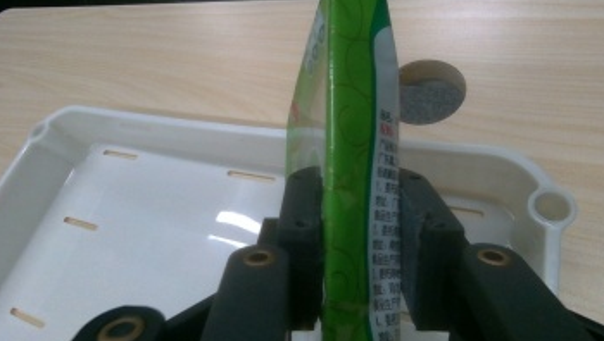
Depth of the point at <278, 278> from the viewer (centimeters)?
From where the picture was taken, the point at <278, 278> is about 6.5 centimetres away.
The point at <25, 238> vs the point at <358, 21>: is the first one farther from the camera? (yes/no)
Yes
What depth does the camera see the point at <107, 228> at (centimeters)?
The distance between the lens and the point at <107, 228> is 25.4 centimetres.
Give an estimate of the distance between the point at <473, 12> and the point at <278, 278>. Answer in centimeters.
Going straight from the point at <473, 12> to the point at <278, 278> covers 26.1 centimetres.
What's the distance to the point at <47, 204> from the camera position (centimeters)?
In this image, the depth of the point at <47, 204> is roughly 27.9 centimetres.
